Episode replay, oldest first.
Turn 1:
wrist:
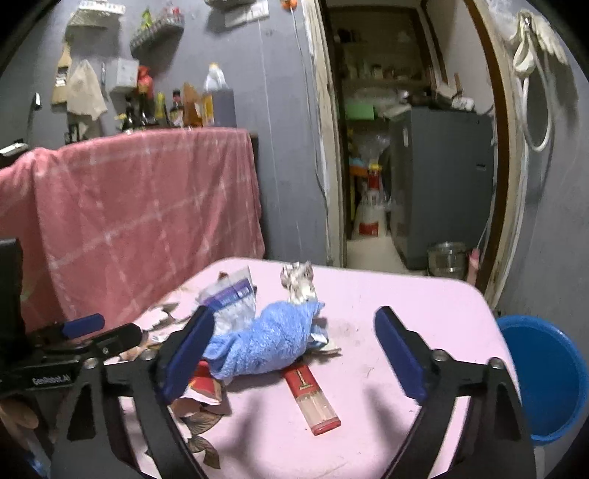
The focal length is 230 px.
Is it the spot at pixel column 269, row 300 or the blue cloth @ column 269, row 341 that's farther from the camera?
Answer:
The spot at pixel column 269, row 300.
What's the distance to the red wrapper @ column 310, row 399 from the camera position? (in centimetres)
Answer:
14.9 cm.
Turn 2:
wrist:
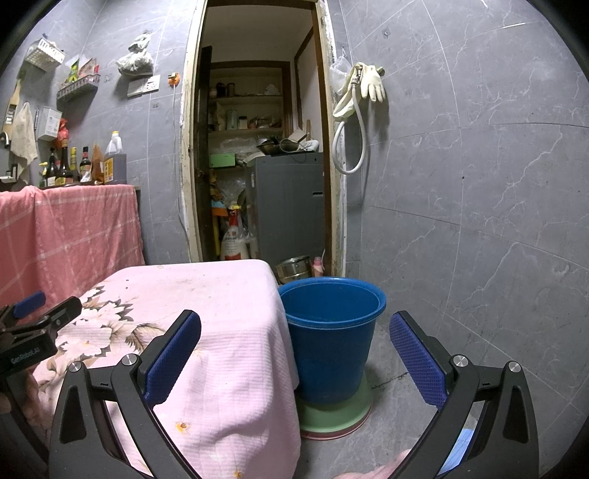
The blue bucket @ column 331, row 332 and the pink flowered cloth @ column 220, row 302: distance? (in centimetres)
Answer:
20.8 cm.
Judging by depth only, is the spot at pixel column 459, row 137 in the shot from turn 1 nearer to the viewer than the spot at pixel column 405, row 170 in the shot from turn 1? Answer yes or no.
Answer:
Yes.
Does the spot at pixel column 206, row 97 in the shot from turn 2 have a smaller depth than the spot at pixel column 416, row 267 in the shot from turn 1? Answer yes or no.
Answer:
No.
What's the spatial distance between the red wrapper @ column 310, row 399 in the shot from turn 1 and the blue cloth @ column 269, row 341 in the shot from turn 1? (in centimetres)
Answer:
6.1 cm.
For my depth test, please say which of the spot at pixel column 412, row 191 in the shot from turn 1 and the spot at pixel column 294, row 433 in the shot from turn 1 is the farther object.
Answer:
The spot at pixel column 412, row 191 in the shot from turn 1.
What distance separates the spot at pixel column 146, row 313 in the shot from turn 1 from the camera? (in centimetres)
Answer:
26.5 cm.
